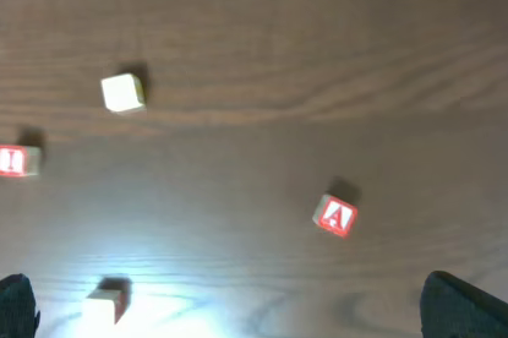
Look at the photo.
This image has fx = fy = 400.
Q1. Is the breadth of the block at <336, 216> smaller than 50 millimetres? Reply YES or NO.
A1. YES

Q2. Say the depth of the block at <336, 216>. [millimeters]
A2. roughly 379 millimetres

